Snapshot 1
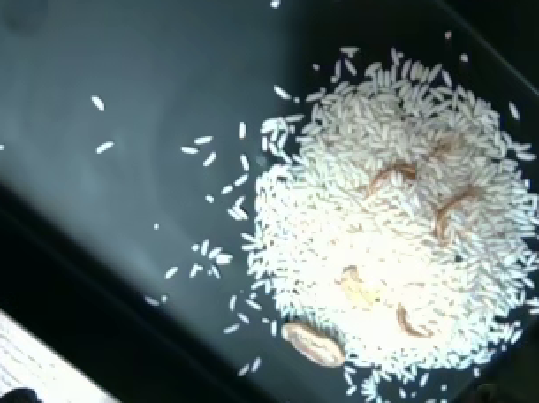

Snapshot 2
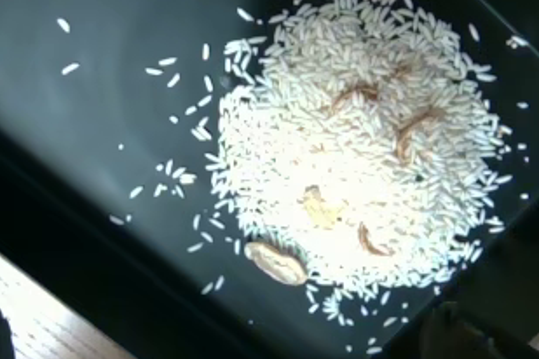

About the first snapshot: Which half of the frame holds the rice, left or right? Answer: right
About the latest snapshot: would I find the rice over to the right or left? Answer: right
